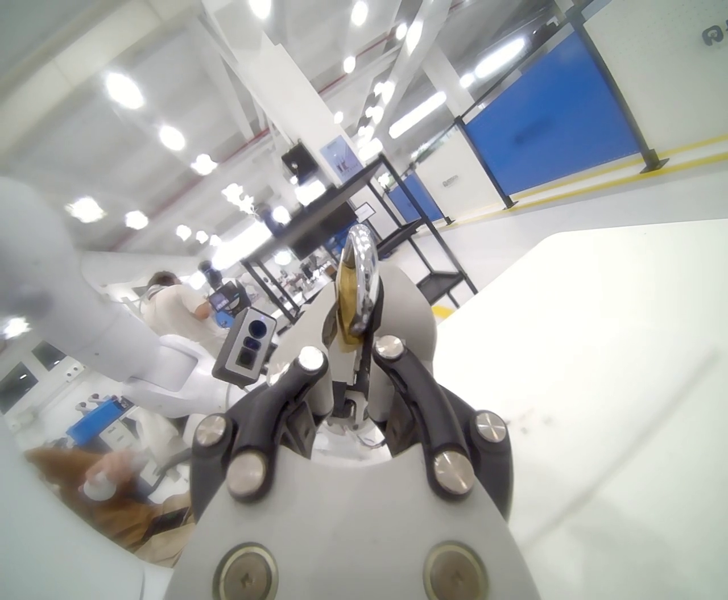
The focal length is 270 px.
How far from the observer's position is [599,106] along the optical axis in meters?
1.82

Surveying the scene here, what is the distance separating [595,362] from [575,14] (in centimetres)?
244.6

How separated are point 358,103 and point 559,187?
4.96m

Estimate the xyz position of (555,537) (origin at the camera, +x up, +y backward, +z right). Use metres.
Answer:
(-0.204, -0.205, 0.159)

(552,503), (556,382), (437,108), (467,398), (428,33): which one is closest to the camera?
(552,503)

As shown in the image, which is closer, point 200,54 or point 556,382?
point 556,382

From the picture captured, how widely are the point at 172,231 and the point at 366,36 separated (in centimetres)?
561.9

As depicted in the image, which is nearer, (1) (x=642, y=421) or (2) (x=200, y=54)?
(1) (x=642, y=421)

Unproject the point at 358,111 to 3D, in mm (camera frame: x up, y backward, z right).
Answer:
(4002, -6088, -50)

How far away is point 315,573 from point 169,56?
5.26 metres

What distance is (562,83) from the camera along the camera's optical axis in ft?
6.25

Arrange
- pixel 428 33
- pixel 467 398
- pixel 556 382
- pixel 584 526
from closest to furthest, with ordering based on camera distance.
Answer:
pixel 584 526 < pixel 556 382 < pixel 467 398 < pixel 428 33

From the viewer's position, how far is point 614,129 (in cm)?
184.1

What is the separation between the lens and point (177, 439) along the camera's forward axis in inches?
51.47

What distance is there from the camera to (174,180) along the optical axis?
528.9cm

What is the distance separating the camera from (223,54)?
3453 mm

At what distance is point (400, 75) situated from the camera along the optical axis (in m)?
5.53

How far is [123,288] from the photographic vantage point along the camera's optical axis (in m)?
5.37

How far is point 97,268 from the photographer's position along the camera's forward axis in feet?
17.03

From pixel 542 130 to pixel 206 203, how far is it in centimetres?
625.5

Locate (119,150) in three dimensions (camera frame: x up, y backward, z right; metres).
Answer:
(2.177, -4.074, -3.808)

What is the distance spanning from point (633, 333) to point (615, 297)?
7.7 cm
